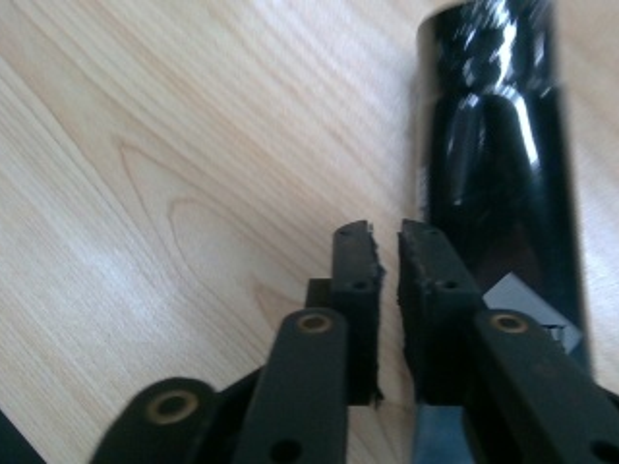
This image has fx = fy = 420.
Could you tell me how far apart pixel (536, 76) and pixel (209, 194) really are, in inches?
approximately 4.3 inches
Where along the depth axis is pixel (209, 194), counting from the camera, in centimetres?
approximately 15.2 centimetres
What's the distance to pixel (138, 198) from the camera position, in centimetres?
approximately 15.6 centimetres
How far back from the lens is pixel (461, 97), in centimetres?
approximately 10.9 centimetres
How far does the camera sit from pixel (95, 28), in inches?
approximately 6.3 inches
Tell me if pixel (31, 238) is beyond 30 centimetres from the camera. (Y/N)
N
